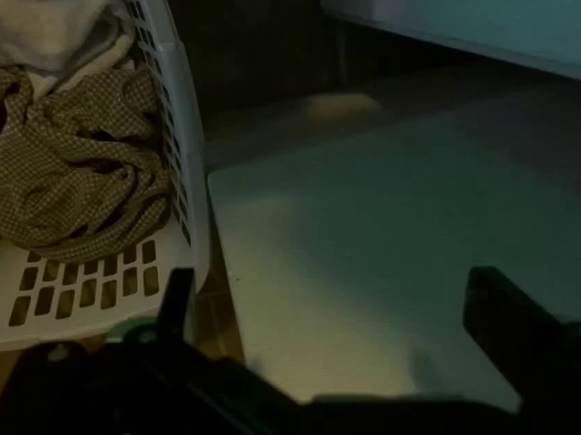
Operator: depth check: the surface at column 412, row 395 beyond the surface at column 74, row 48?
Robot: Nope.
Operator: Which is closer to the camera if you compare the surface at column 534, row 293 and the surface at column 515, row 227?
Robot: The surface at column 534, row 293.
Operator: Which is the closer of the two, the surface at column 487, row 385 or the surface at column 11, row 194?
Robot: The surface at column 487, row 385.
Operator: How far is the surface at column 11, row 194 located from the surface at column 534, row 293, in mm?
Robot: 701 mm.
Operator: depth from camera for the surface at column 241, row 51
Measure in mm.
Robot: 802 mm.
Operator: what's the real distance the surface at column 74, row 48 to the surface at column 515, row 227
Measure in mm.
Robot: 555 mm.
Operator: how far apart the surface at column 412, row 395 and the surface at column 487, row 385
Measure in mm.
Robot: 37 mm.
